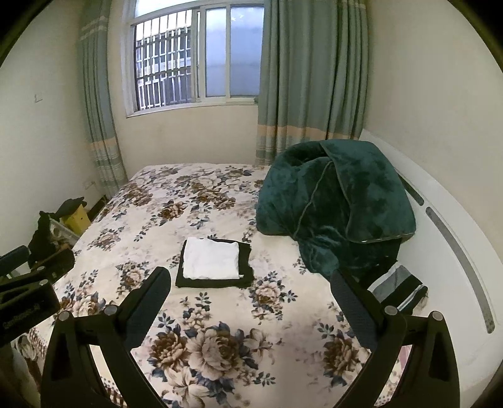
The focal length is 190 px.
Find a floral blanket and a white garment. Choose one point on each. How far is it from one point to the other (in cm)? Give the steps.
Floral blanket: at (276, 343), depth ≈ 51.7 cm
White garment: at (207, 258), depth ≈ 71.4 cm
Difference in the image plane ≈ 35.4 cm
Depth difference = 71.4 - 51.7 = 19.7 cm
Straight-line distance = √(difference in the image plane² + depth difference²) = √(35.4² + 19.7²) = 40.5 cm
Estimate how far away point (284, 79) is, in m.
1.12
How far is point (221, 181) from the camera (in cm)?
125.8
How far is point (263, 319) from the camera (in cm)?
59.2
